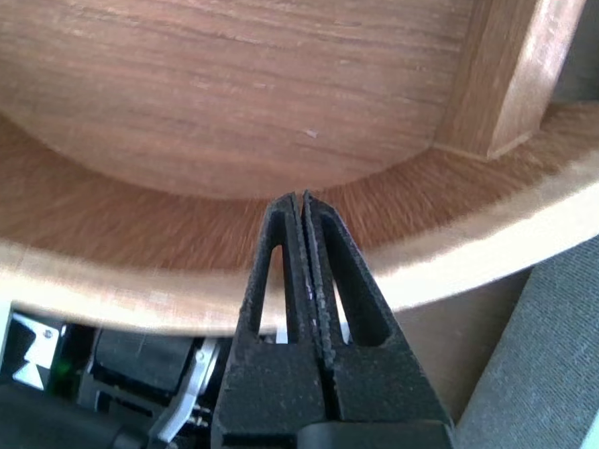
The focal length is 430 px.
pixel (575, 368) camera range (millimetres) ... 502
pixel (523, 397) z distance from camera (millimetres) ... 581
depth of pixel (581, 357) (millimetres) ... 498
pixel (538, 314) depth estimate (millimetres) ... 597
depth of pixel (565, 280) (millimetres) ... 563
